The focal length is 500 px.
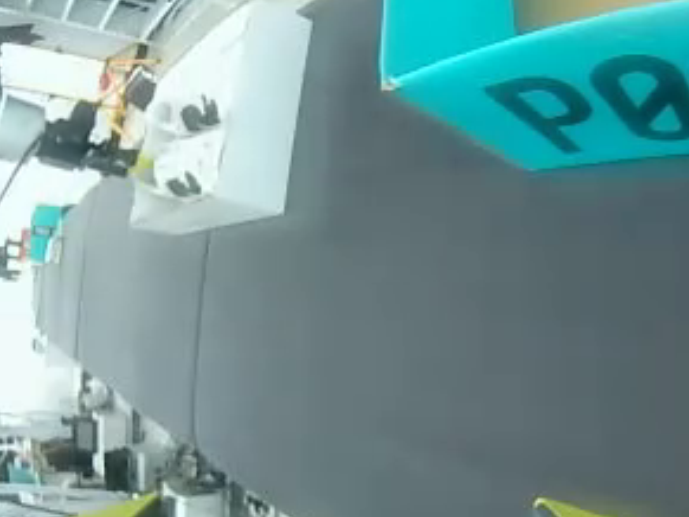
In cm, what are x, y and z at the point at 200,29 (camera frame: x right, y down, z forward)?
(-115.6, -187.7, 364.6)

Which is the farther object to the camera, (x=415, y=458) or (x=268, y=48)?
(x=268, y=48)

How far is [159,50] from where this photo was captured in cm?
450.8

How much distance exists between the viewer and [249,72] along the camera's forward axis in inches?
23.35

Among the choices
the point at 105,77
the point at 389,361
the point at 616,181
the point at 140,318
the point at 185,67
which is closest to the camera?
the point at 616,181

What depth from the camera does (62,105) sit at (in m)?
4.323

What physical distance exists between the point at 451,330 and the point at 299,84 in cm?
41.1

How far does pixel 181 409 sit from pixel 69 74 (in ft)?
15.962

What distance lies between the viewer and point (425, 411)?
41.4cm

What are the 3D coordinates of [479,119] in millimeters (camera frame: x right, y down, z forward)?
(82, -87, 293)

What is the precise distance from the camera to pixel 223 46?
717mm

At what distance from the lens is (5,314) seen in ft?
12.372

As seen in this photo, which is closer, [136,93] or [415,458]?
[415,458]

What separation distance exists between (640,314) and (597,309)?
3.2 cm

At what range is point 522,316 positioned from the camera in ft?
1.168

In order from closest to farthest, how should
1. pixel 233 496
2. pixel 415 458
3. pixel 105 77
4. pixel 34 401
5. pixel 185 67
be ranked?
pixel 415 458 → pixel 185 67 → pixel 233 496 → pixel 34 401 → pixel 105 77

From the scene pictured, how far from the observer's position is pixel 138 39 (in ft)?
15.407

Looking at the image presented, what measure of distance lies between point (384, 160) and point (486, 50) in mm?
282

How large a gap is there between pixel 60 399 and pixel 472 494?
15.391 ft

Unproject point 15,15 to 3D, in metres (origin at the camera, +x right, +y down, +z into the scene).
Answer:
(-3.297, -2.594, 3.837)

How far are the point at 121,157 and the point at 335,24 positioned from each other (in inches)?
15.17

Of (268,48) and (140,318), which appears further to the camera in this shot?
(140,318)

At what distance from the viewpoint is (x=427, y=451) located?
0.403m
